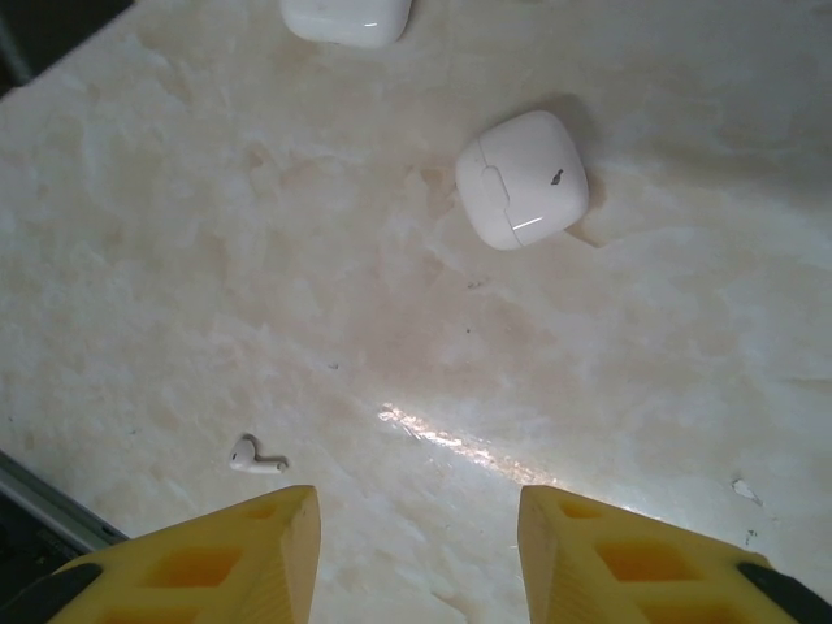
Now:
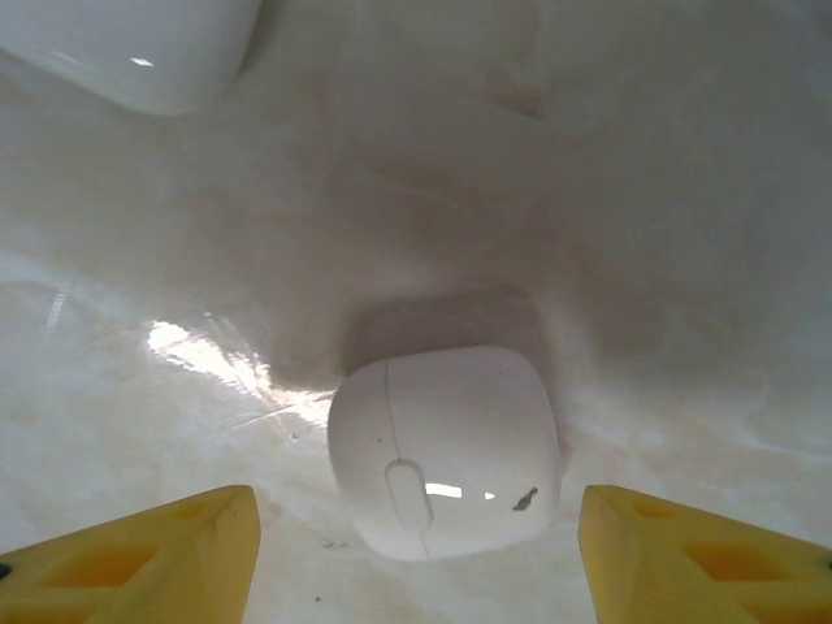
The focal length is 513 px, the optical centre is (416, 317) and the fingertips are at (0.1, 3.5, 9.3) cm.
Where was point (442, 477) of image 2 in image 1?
[511, 172]
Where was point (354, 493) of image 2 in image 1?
[470, 199]
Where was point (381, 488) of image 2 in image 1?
[480, 186]
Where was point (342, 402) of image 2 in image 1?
[460, 154]
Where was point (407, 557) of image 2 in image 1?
[505, 243]
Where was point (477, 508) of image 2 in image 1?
[532, 186]
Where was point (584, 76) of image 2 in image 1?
out of view
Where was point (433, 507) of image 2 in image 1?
[508, 191]
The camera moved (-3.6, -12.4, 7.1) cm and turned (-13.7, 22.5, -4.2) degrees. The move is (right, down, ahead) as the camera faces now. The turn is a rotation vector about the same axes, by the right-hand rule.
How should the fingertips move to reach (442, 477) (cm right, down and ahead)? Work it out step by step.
Same point in image 1: (511, 172)
Lens distortion: small
With the camera's turn undone = (511, 172) rotated by (13.7, -22.5, 4.2) degrees = (322, 26)
Disparity in y = 26 − 477 = -451 px
Pixels from centre = 26 − 317 = -291 px
Depth = (focal length × move down − pixels from centre × move ahead) ÷ disparity = (513 × (-12.4) − (-291) × 7.1) ÷ (-451) = (-6361.2 − (-2066.1)) ÷ (-451) = -4295.1 ÷ (-451) = 9.5 cm
Right of the camera = (x − centre x) × depth ÷ focal length = (442 − 416) × 9.5 ÷ 513 = 0.5 cm
Down from the camera = (y − centre y) × depth ÷ focal length = (477 − 317) × 9.5 ÷ 513 = 3.0 cm
Offset = (right, down, depth) − fingertips = (0.5, 3.0, 9.5) − (0.1, 3.5, 9.3) = (0.4, -0.5, 0.2) cm
Between the fingers? yes
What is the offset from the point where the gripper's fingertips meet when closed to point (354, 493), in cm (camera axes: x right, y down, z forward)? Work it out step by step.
Same point in image 1: (470, 199)
Lens distortion: small
With the camera's turn undone = (470, 199) rotated by (13.7, -22.5, 4.2) degrees = (274, 48)
Disparity in y = 48 − 493 = -445 px
Pixels from centre = 48 − 317 = -269 px
Depth = (focal length × move down − pixels from centre × move ahead) ÷ disparity = (513 × (-12.4) − (-269) × 7.1) ÷ (-445) = (-6361.2 − (-1909.9)) ÷ (-445) = -4451.3 ÷ (-445) = 10.0 cm
Right of the camera = (x − centre x) × depth ÷ focal length = (354 − 416) × 10.0 ÷ 513 = -1.2 cm
Down from the camera = (y − centre y) × depth ÷ focal length = (493 − 317) × 10.0 ÷ 513 = 3.4 cm
Offset = (right, down, depth) − fingertips = (-1.2, 3.4, 10.0) − (0.1, 3.5, 9.3) = (-1.3, -0.1, 0.7) cm
Between the fingers? maybe
